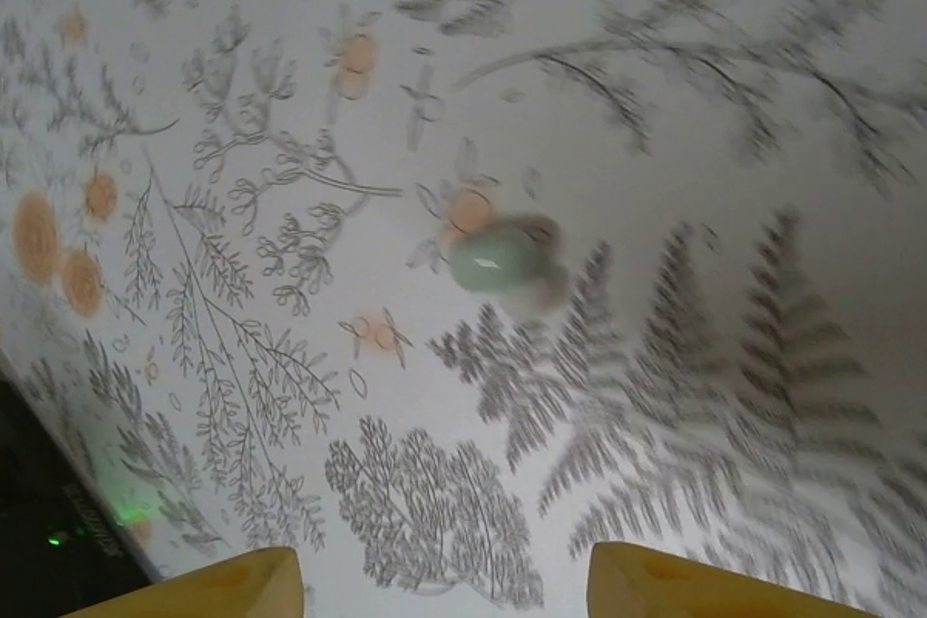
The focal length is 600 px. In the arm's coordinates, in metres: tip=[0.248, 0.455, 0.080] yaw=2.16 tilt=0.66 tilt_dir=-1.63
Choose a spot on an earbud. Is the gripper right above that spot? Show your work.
Earbud: at (498, 259)
Going straight down, the gripper lands at: (579, 472)
Error right in the picture ≈ -0.018 m
Error up in the picture ≈ 0.053 m
Picture right, in the arm's axes = (cos(yaw), sin(yaw)) = (cos(2.16), sin(2.16)) = (-0.556, 0.831)
Picture up, in the arm's axes = (-sin(yaw), cos(yaw)) = (-0.831, -0.556)
Move = error right × picture right + error up × picture up = -0.018 × (-0.556, 0.831) + 0.053 × (-0.831, -0.556) = (-0.034, -0.044) m
New position = tip + move = (0.248, 0.455) + (-0.034, -0.044) = (0.214, 0.411) m
Distance to move = √((-0.034)² + (-0.044)²) = 0.056 m
Lined up (within 0.02 m)? 0.056 ≥ 0.02, so no
